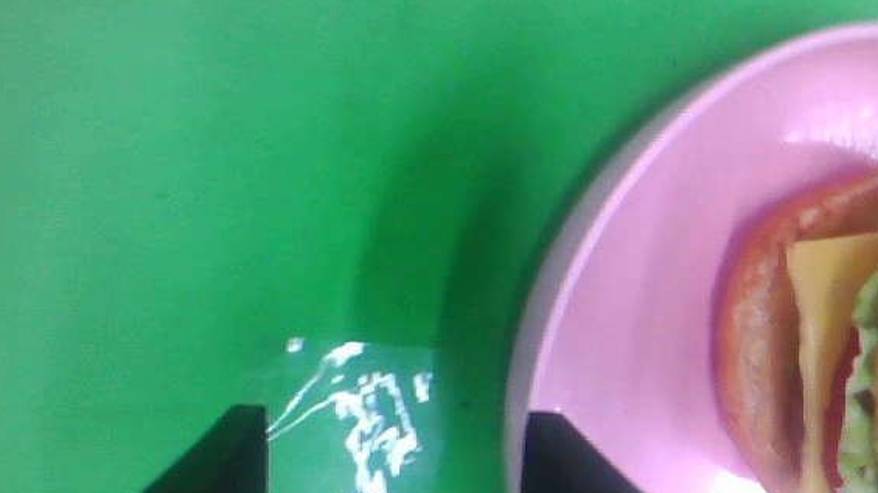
Is the closest approach of the TCP's axis to the burger seen at 824,369 within 40 millimetres? Answer in JSON.
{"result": false}

Looking at this frame, how far are the fingertips from the pink plate seen at 637,322 in millimetres? Answer in JSON.
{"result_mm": 97}

How far is the burger seen at 824,369 beyond where the jaws currently end, along the gripper axis in millimetres? Answer in JSON.
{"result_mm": 49}

